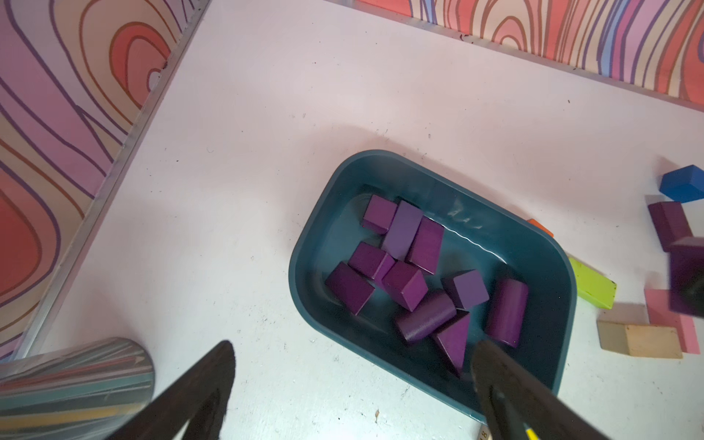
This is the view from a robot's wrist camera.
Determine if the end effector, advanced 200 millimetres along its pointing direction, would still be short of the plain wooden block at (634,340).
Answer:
no
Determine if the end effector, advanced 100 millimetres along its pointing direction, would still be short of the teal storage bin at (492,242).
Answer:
yes
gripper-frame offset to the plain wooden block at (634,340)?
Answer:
Shift 288 millimetres right, 133 millimetres down and 108 millimetres forward.
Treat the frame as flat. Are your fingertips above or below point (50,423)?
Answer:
The fingertips appear above point (50,423) in the frame.
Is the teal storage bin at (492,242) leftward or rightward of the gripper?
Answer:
Right, I think.
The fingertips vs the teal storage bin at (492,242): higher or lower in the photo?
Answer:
In the photo, the fingertips appear lower than the teal storage bin at (492,242).
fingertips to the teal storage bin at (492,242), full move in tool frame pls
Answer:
In the tool frame, the offset from the fingertips to the teal storage bin at (492,242) is 157 millimetres right, 62 millimetres down and 172 millimetres forward.
